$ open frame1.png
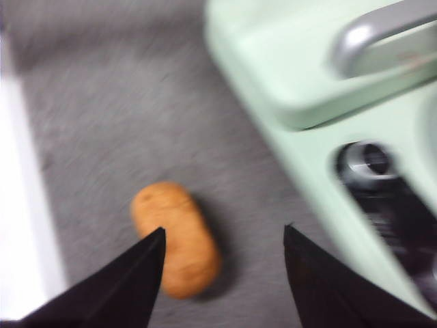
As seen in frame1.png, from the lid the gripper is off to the left.
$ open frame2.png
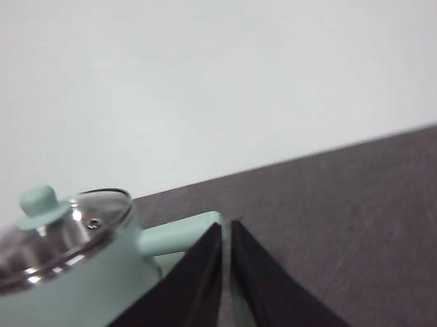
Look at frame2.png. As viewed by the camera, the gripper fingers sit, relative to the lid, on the right.
